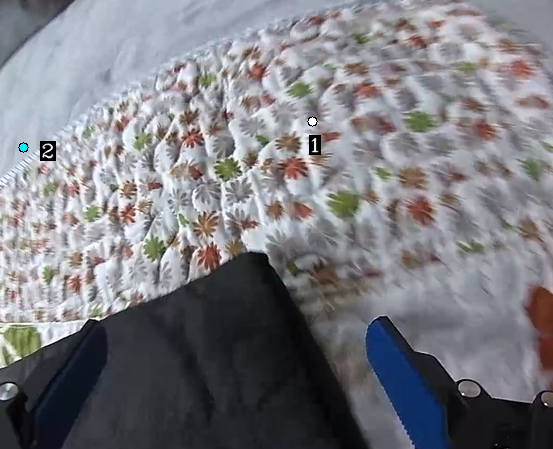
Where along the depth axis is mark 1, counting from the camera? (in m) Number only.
0.164
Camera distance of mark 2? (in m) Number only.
0.265
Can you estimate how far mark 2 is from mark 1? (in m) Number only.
0.299
